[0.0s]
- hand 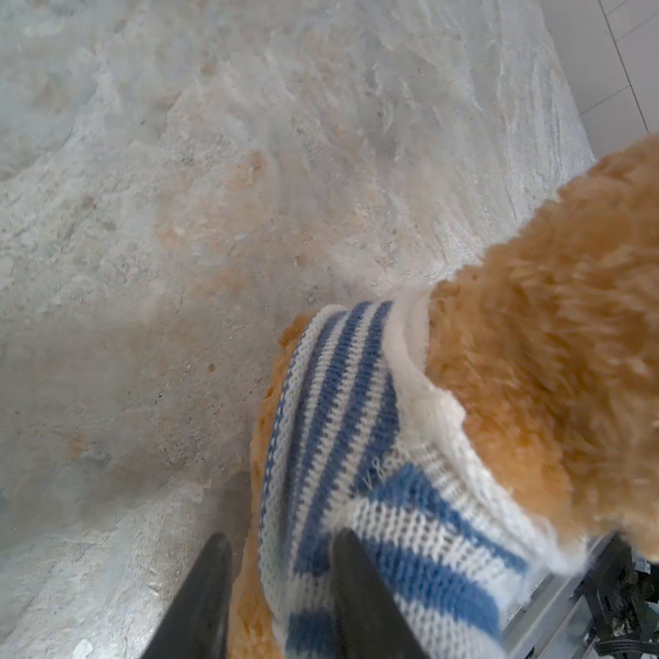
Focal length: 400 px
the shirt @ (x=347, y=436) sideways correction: Right 0.019 m
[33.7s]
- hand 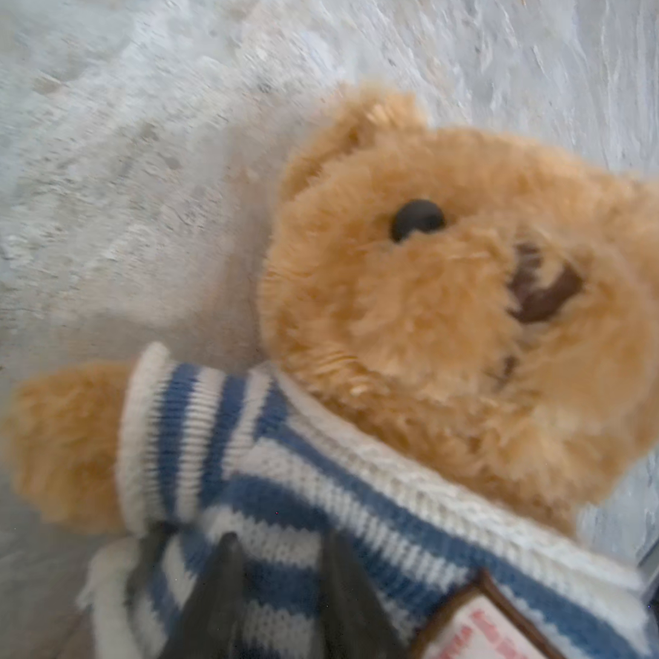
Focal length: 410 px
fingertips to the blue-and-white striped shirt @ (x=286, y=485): 0.017 m
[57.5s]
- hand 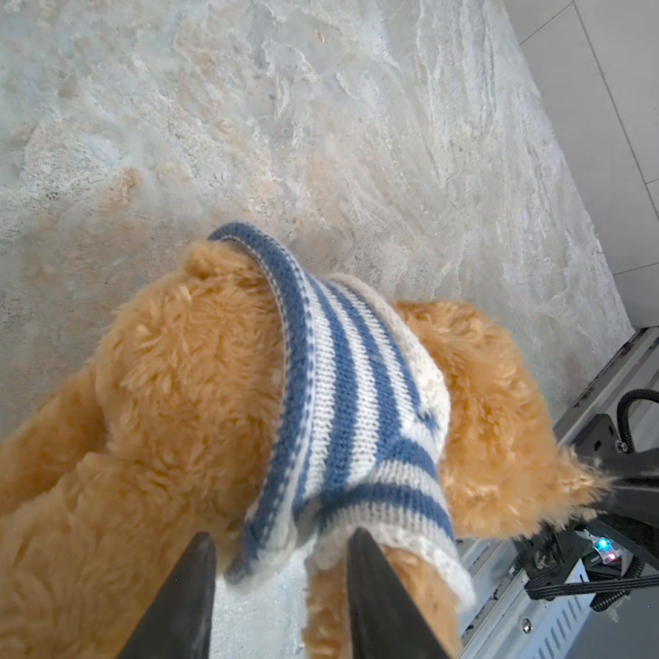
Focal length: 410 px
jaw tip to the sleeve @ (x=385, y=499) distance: 0.031 m
